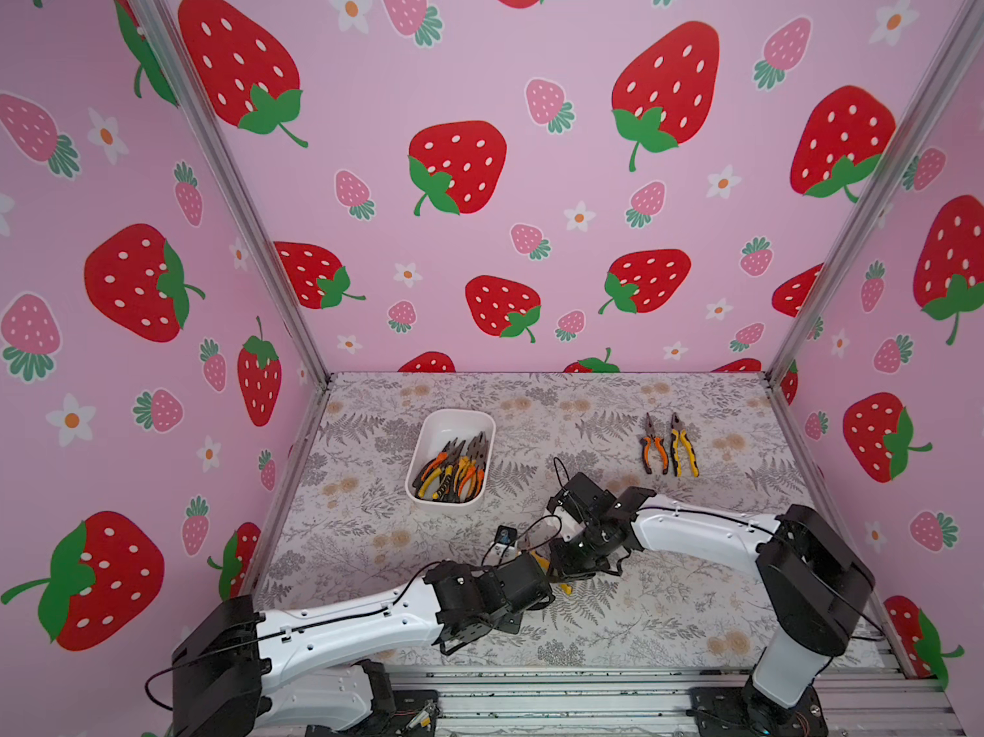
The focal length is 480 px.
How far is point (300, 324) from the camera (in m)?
1.114
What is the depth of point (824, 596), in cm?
46.7
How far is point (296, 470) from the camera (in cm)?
110.5
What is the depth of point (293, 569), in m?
0.909
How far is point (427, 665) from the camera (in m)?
0.804
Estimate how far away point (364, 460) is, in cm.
106.8
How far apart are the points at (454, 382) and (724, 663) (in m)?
0.836
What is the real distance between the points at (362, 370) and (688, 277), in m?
0.829
